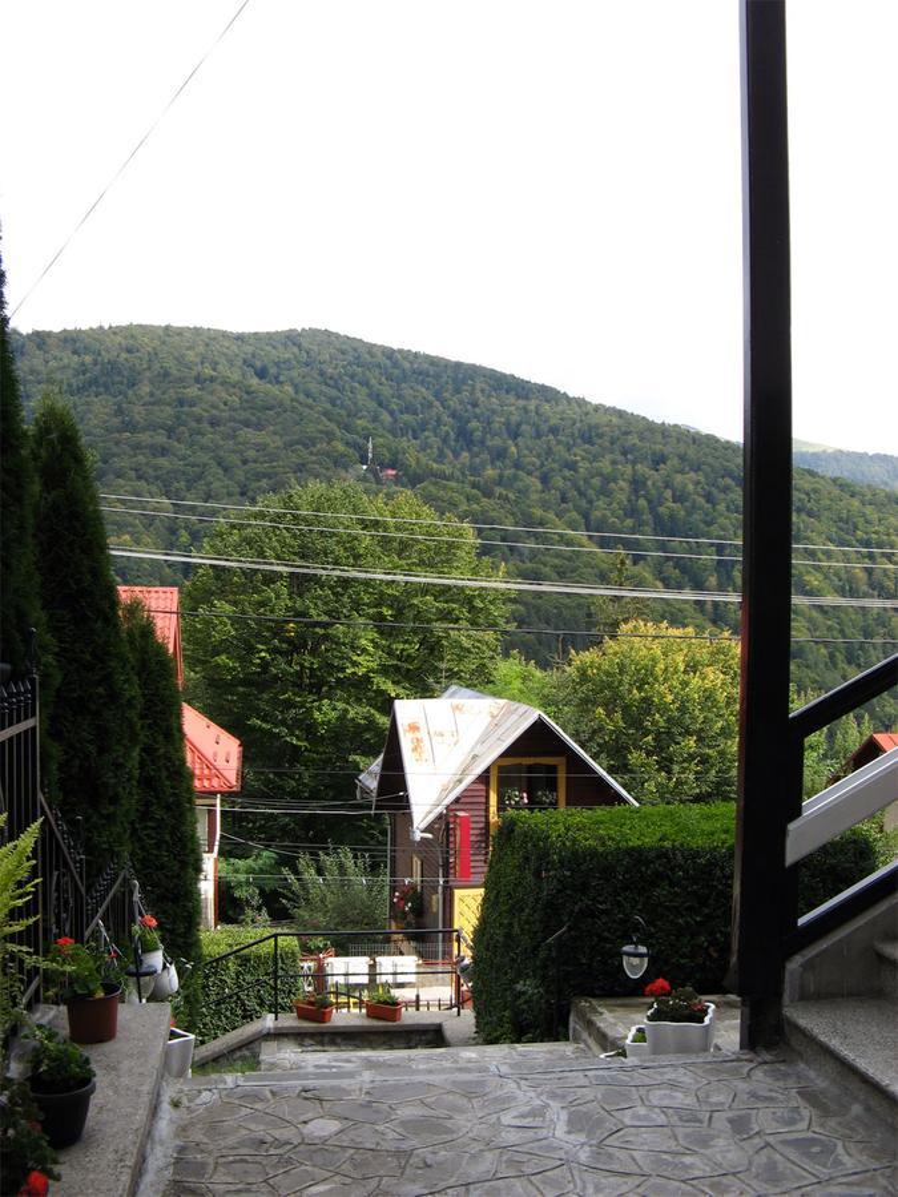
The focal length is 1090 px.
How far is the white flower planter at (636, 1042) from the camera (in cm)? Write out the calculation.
Edges: (638, 1024), (638, 1060)
Real size ≈ 15.1 cm
Size in pixels = 1060 − 1024 = 36 px
Depth = focal length × real size ÷ size in pixels = 1090 × 15.1 ÷ 36 = 457.2 cm
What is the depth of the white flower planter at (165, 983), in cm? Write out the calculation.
Edges: (172, 963), (162, 1001)
Real size ≈ 16.8 cm
Size in pixels = √((172 − 162)² + (1001 − 963)²) = 39 px
Depth = focal length × real size ÷ size in pixels = 1090 × 16.8 ÷ 39 = 469.5 cm
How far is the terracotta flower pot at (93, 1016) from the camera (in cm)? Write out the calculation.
Edges: (104, 988), (103, 1044)
Real size ≈ 14.6 cm
Size in pixels = √((104 − 103)² + (1044 − 988)²) = 56 px
Depth = focal length × real size ÷ size in pixels = 1090 × 14.6 ÷ 56 = 284.2 cm
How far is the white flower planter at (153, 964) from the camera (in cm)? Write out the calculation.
Edges: (152, 950), (152, 977)
Real size ≈ 11.2 cm
Size in pixels = 977 − 950 = 27 px
Depth = focal length × real size ÷ size in pixels = 1090 × 11.2 ÷ 27 = 452.1 cm
